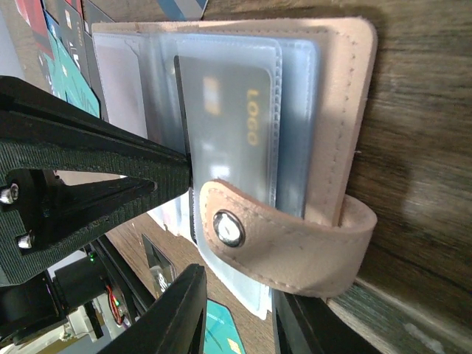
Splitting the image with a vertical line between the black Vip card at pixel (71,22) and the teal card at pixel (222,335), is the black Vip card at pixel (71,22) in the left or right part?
left
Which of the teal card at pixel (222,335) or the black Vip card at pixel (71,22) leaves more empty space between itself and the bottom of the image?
the black Vip card
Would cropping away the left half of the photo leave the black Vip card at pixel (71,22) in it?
no
